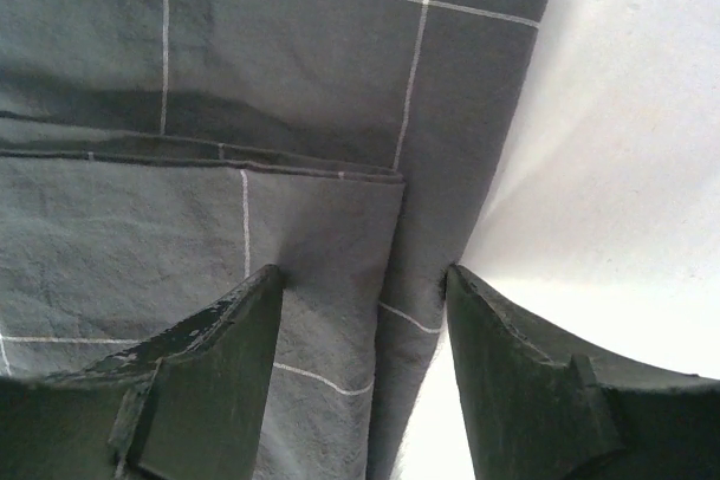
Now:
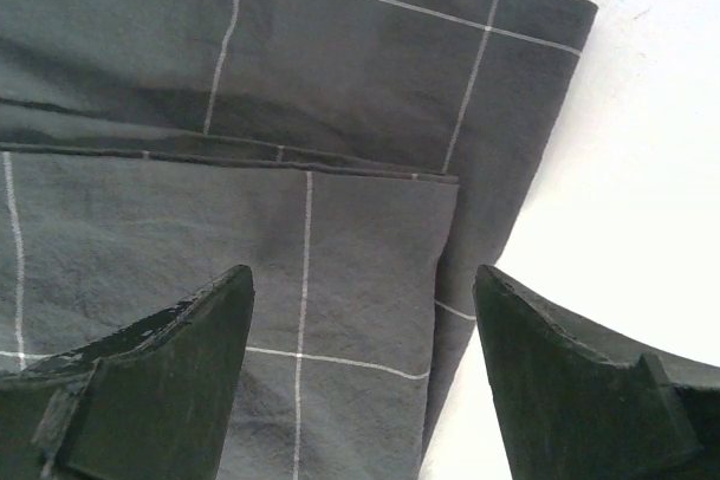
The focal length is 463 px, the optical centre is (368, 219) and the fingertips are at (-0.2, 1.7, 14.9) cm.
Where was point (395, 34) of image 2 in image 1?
[332, 17]
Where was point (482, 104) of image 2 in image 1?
[428, 92]
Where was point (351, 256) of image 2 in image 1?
[291, 257]
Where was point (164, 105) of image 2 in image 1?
[118, 107]
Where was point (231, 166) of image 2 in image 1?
[165, 165]
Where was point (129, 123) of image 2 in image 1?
[75, 126]
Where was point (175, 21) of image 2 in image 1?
[103, 23]
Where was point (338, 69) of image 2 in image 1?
[280, 59]
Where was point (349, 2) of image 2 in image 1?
out of view
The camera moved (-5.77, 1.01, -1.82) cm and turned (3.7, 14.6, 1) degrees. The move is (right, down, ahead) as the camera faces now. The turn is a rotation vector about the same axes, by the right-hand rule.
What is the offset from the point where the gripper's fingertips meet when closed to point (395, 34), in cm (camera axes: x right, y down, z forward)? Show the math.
In image 1: (332, 17)
Lens distortion: small
With the camera's turn undone = (332, 17) rotated by (-3.7, -14.6, -1) degrees = (207, 44)
Shift in x = 207 − 395 = -188 px
Pixels from centre = 207 − 368 = -161 px
Depth = (focal length × move right − pixels from centre × move ahead) / shift = (463 × (-5.77) − (-161) × (-1.82)) / (-188) = (-2671.51 − 293.02) / (-188) = -2964.53 / (-188) = 15.8 cm
Right of the camera = (x − centre x) × depth / focal length = (395 − 368) × 15.8 / 463 = 0.9 cm
Down from the camera = (y − centre y) × depth / focal length = (34 − 219) × 15.8 / 463 = -6.3 cm
Offset = (right, down, depth) − fingertips = (0.9, -6.3, 15.8) − (-0.2, 1.7, 14.9) = (1.1, -8.0, 0.9) cm
Between the fingers? no
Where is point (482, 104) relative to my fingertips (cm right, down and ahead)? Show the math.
In image 1: (428, 92)
Lens distortion: small
With the camera's turn undone = (428, 92) rotated by (-3.7, -14.6, -1) degrees = (307, 124)
Shift in x = 307 − 482 = -175 px
Pixels from centre = 307 − 368 = -61 px
Depth = (focal length × move right − pixels from centre × move ahead) / shift = (463 × (-5.77) − (-61) × (-1.82)) / (-175) = (-2671.51 − 111.02) / (-175) = -2782.53 / (-175) = 15.9 cm
Right of the camera = (x − centre x) × depth / focal length = (482 − 368) × 15.9 / 463 = 3.9 cm
Down from the camera = (y − centre y) × depth / focal length = (104 − 219) × 15.9 / 463 = -3.9 cm
Offset = (right, down, depth) − fingertips = (3.9, -3.9, 15.9) − (-0.2, 1.7, 14.9) = (4.1, -5.6, 1.0) cm
Between the fingers? no
